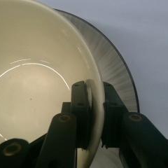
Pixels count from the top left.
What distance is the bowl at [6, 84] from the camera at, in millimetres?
roughly 169 millimeters

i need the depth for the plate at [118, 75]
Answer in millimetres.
roughly 124 millimeters

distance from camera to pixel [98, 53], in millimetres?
roughly 131 millimeters

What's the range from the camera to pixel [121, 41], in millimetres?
roughly 152 millimeters

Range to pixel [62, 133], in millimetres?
roughly 61 millimeters

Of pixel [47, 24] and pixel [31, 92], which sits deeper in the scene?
pixel [31, 92]

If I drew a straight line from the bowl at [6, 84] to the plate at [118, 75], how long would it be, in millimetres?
roughly 124 millimeters

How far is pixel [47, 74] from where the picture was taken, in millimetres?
roughly 163 millimeters

